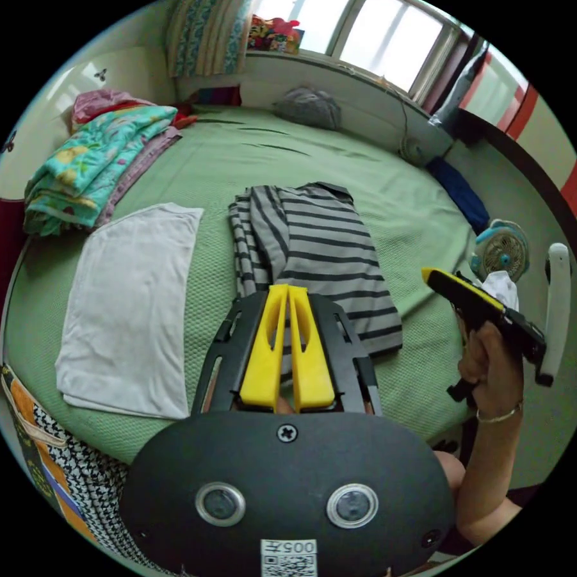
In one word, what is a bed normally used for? Sleeping
Distance of the bed at <378, 177> from the lens (cm)? Reply in plain English. Depth: 67.8 centimetres.
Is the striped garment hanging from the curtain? No, it is lying on the bed.
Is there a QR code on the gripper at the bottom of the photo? Yes, there is a QR code label on it.
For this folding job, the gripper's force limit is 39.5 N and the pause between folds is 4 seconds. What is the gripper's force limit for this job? 39.5 N
camera to the spot at <336, 180> distance pls
Answer in cm. Reply in plain English. I'd estimate 54.6 centimetres.
